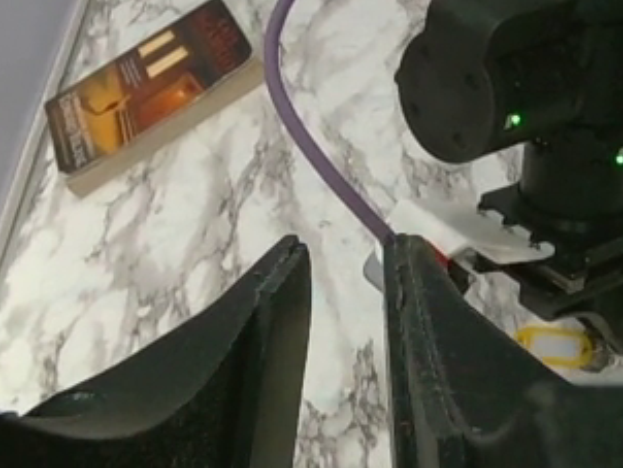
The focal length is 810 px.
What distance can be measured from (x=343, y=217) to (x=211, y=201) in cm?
12.0

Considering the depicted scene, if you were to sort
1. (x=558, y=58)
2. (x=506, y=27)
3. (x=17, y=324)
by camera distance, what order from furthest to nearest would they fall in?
1. (x=17, y=324)
2. (x=558, y=58)
3. (x=506, y=27)

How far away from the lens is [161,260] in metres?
0.65

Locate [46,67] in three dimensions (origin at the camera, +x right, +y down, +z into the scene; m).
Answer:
(-0.268, -0.170, 0.831)

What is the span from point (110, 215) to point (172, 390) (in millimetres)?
634

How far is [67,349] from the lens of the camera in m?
0.64

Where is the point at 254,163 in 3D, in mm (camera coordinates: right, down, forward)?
(-45, -58, 661)

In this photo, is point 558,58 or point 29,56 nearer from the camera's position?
point 558,58

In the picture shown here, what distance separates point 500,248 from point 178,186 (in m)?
0.37

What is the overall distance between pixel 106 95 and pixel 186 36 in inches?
3.59

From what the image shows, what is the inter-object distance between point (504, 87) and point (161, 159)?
451 millimetres

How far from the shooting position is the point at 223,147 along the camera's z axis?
0.68m

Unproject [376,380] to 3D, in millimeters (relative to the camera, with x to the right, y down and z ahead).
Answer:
(42, 93, 528)

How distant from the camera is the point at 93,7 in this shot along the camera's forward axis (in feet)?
2.82

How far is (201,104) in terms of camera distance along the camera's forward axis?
698 millimetres

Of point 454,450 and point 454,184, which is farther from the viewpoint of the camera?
point 454,184

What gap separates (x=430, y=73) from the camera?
324mm

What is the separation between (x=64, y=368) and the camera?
24.89 inches

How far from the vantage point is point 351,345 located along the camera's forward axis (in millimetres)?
548

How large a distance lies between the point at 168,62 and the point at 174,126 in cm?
7.6

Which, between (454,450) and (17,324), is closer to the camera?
(454,450)

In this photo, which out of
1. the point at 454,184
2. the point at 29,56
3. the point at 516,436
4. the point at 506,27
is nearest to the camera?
the point at 516,436

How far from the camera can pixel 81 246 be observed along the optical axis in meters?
0.69
